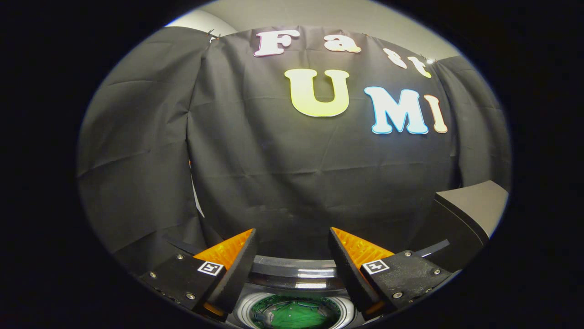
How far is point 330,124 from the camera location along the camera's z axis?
0.654 m

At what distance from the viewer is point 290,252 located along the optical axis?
0.713 meters

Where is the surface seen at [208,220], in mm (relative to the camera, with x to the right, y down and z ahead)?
(-445, 288, 627)

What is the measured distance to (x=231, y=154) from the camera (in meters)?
0.605

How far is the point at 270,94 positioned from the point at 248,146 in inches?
11.81

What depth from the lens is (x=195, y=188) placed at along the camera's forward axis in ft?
1.897

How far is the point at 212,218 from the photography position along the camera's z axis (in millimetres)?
628

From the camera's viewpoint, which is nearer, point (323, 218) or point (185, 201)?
point (185, 201)

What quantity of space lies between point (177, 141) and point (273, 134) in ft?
1.437

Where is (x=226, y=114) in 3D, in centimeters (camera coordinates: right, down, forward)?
(-31.5, -28.8, 57.4)

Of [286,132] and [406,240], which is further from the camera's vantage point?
[406,240]

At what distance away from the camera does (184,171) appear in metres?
0.509

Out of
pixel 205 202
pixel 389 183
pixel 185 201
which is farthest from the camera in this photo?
pixel 389 183

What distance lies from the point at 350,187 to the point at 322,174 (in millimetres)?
158

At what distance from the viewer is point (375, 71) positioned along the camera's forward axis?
573mm

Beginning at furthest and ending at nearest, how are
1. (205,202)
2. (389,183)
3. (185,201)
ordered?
(389,183) → (205,202) → (185,201)

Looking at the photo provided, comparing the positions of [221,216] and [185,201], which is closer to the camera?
[185,201]

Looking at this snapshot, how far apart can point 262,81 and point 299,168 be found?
0.519 meters

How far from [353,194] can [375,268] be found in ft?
2.197

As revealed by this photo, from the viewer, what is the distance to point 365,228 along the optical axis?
71.1cm

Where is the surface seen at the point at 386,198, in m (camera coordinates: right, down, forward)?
(0.478, 0.170, 0.680)

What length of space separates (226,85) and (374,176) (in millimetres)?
896

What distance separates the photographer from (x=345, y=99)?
24.91 inches
